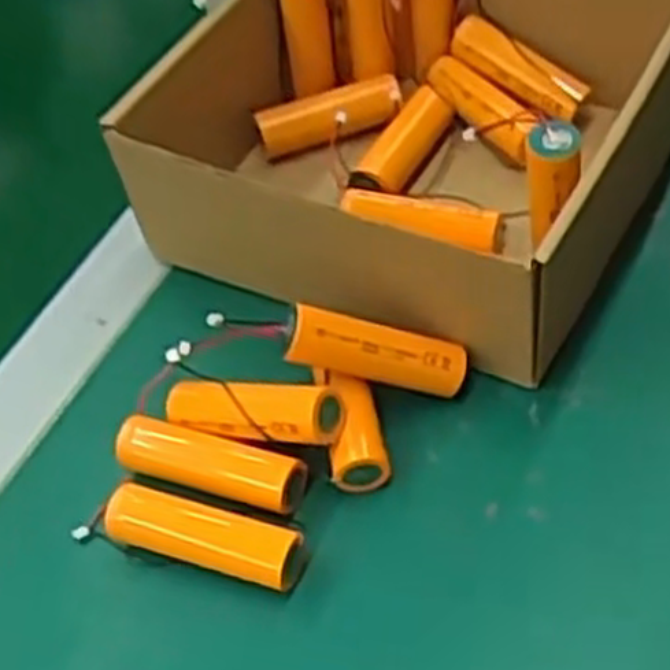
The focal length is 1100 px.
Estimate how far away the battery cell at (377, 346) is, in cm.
42.6
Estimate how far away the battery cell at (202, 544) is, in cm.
40.3
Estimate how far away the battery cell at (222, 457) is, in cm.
42.1
